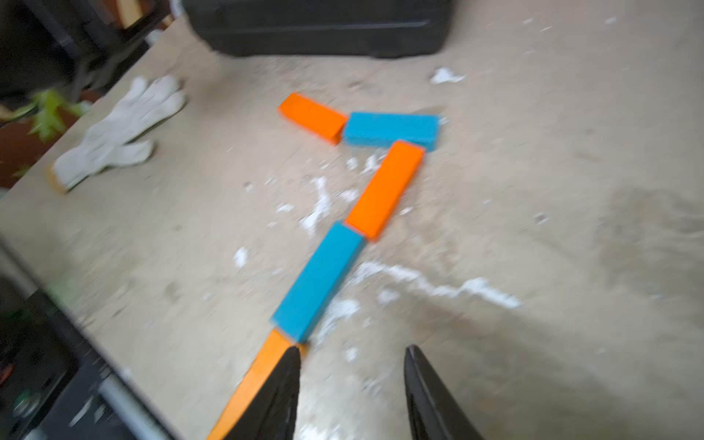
To center the gripper on the blue bar at (x=318, y=277), go left or right?
(1) right
(2) left
Answer:
2
The bottom orange bar at (x=253, y=381), left of the hand or right of it?
(1) left
(2) right
Answer:
1
From the hand camera, give the bottom orange bar at (x=253, y=381)'s vertical offset from the gripper centerline.
(1) 3.4 inches up
(2) 3.4 inches down
Answer:
2
Along the tool's pointing axis, how far past the tip is the blue bar at (x=318, y=277)?
(1) 1.3 inches
(2) 2.2 inches
(3) 3.6 inches
(4) 0.8 inches
Answer:
3
From the tips of the fingers, how far forward along the approach axis is the bottom orange bar at (x=253, y=381)?
(1) 5.4 inches
(2) 1.1 inches
(3) 1.9 inches
(4) 3.2 inches
Answer:
3
